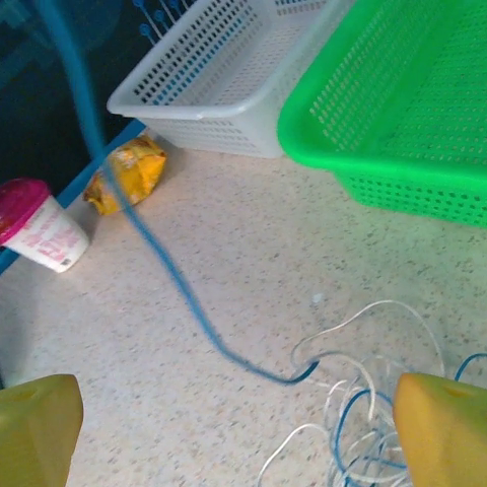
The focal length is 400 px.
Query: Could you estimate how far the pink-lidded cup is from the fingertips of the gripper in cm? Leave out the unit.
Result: 43.0
